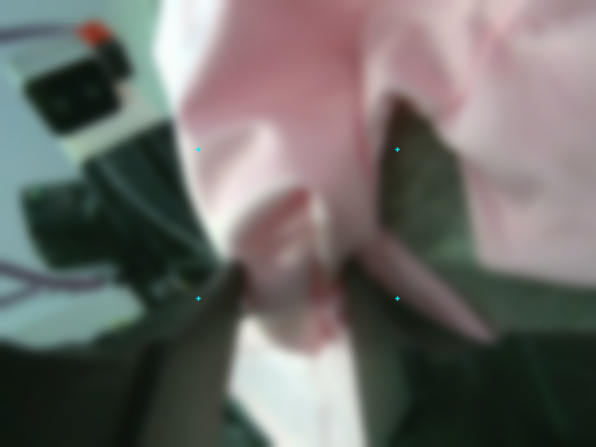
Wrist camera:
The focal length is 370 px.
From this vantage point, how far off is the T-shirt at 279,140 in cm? 11.3
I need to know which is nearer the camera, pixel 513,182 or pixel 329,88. pixel 513,182
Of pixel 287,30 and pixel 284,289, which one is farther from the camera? pixel 284,289
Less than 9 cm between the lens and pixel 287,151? no
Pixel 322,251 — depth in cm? 12.9
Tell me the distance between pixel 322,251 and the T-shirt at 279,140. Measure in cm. 4.1
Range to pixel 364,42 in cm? 12.4
